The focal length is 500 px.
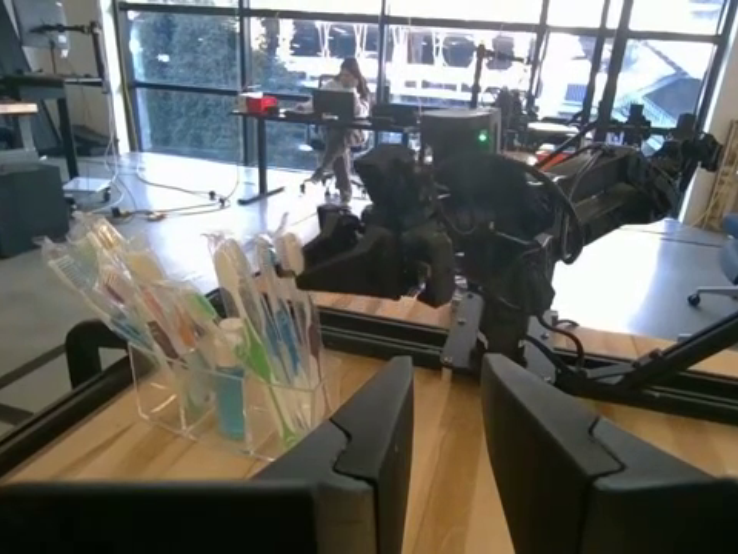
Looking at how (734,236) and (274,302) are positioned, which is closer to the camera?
(274,302)

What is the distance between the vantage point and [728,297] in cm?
288.2

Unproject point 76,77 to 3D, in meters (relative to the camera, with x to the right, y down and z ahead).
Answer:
(-2.112, -1.441, 3.752)

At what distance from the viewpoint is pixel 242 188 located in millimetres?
4512

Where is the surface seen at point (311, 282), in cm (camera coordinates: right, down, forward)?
(-4.3, 0.4, 38.6)

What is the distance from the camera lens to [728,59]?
3.497 m

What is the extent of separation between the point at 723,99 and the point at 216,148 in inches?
172.28

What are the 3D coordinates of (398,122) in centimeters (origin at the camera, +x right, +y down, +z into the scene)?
(22.2, -111.7, 360.8)

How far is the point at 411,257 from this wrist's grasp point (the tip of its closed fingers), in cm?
28.3

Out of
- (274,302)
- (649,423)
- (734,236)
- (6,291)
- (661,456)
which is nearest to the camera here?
(661,456)

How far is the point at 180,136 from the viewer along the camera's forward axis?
5.001m

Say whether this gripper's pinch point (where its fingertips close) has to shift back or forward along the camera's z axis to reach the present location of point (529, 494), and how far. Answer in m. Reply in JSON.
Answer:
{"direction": "back", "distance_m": 0.034}

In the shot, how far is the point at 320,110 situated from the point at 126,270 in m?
3.576

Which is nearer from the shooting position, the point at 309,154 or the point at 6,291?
the point at 6,291

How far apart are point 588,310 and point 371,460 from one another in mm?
2921

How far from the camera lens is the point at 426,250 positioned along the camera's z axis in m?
0.371

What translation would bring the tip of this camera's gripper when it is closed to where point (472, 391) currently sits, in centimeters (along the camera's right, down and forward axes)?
(9.4, 10.4, 42.1)

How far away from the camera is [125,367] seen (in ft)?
1.728

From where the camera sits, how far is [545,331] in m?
0.582

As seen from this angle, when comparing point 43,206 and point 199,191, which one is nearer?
point 43,206

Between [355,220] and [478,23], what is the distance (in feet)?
13.002

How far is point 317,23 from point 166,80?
161.4 centimetres

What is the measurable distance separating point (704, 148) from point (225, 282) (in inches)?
66.65

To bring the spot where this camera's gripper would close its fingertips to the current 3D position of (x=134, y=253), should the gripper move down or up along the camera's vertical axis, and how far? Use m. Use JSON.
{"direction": "up", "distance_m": 0.038}

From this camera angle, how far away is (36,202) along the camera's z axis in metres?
3.128

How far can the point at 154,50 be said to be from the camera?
4.775 meters

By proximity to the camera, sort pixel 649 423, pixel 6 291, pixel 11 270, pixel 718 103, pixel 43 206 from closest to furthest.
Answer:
pixel 649 423 → pixel 6 291 → pixel 11 270 → pixel 43 206 → pixel 718 103
